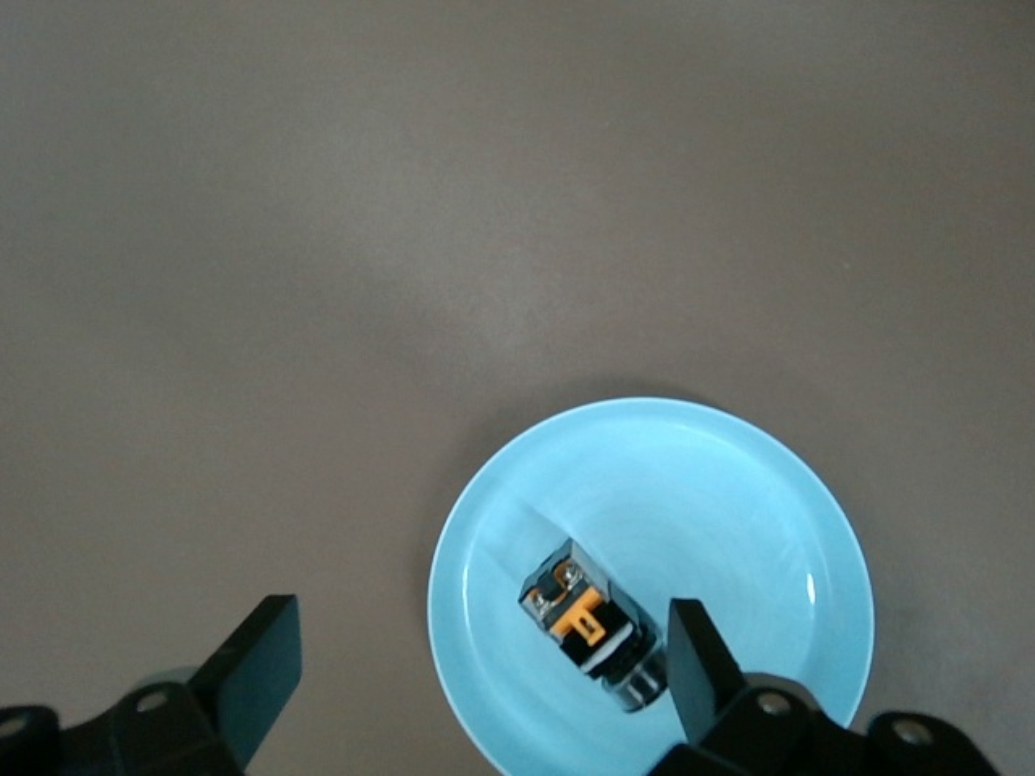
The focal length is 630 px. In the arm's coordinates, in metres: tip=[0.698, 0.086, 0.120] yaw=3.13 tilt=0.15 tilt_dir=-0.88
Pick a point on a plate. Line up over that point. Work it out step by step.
Plate: at (728, 501)
Going straight down, the gripper lands at: (527, 538)
Error right in the picture ~ 0.090 m
Error up in the picture ~ 0.016 m
Picture right, in the arm's axes = (cos(yaw), sin(yaw)) = (cos(3.13), sin(3.13)) = (-1.000, 0.012)
Picture up, in the arm's axes = (-sin(yaw), cos(yaw)) = (-0.012, -1.000)
Move = error right * picture right + error up * picture up = 0.090 * (-1.000, 0.012) + 0.016 * (-0.012, -1.000) = (-0.090, -0.015) m
Goal = tip + move = (0.698, 0.086) + (-0.090, -0.015) = (0.608, 0.071) m
Distance to move = sqrt((-0.090)**2 + (-0.015)**2) = 0.091 m
Lined up to begin with (within 0.02 m)? 0.091 >= 0.02, so no
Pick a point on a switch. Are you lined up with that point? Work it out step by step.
Switch: at (592, 631)
Going straight down, the gripper lands at: (527, 538)
Error right in the picture ~ 0.028 m
Error up in the picture ~ -0.031 m
Picture right, in the arm's axes = (cos(yaw), sin(yaw)) = (cos(3.13), sin(3.13)) = (-1.000, 0.012)
Picture up, in the arm's axes = (-sin(yaw), cos(yaw)) = (-0.012, -1.000)
Move = error right * picture right + error up * picture up = 0.028 * (-1.000, 0.012) + (-0.031) * (-0.012, -1.000) = (-0.028, 0.031) m
Goal = tip + move = (0.698, 0.086) + (-0.028, 0.031) = (0.670, 0.117) m
Distance to move = sqrt((-0.028)**2 + 0.031**2) = 0.042 m
Lined up (within 0.02 m)? 0.042 >= 0.02, so no
